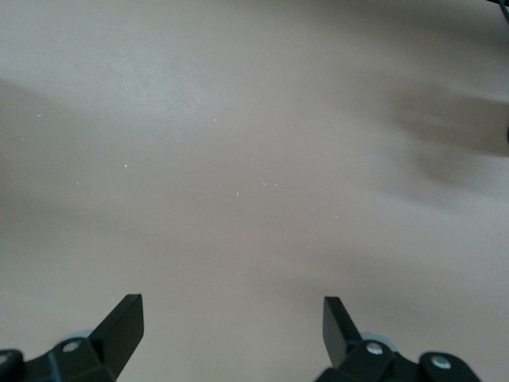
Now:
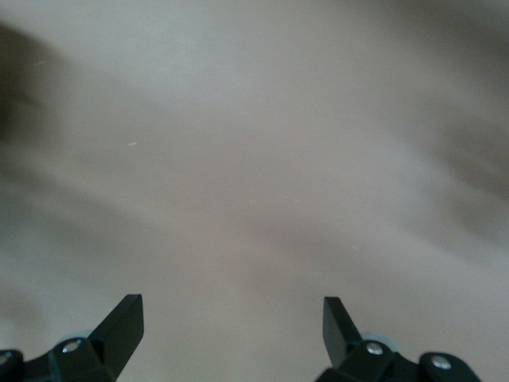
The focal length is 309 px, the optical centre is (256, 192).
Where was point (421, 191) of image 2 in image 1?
[383, 155]
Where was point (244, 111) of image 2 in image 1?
[215, 121]
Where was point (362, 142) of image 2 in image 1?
[321, 125]
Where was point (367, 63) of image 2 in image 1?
[308, 58]
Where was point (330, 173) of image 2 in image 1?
[300, 157]
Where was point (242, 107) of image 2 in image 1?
[213, 117]
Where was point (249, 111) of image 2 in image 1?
[219, 120]
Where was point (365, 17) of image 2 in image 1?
[297, 22]
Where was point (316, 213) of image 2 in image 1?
[297, 194]
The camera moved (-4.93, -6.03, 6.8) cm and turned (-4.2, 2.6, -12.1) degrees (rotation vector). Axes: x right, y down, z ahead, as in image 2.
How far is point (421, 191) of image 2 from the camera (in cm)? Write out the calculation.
Match in image 1: (383, 155)
Lens distortion: small
Corrected for the turn = (383, 155) rotated by (4.2, -2.6, 12.1) degrees = (375, 159)
Shift in x = 375 - 421 = -46 px
Pixels from centre = 375 - 256 = 119 px
Depth = (focal length * move right - pixels from centre * move ahead) / shift = (309 * (-4.93) - 119 * 6.8) / (-46) = (-1523.37 - 809.2) / (-46) = -2332.57 / (-46) = 50.7 cm
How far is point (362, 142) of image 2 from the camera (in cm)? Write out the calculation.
Match in image 1: (321, 125)
Lens distortion: small
Corrected for the turn = (321, 125) rotated by (4.2, -2.6, 12.1) degrees = (323, 116)
Shift in x = 323 - 362 = -39 px
Pixels from centre = 323 - 256 = 67 px
Depth = (focal length * move right - pixels from centre * move ahead) / shift = (309 * (-4.93) - 67 * 6.8) / (-39) = (-1523.37 - 455.6) / (-39) = -1978.97 / (-39) = 50.7 cm
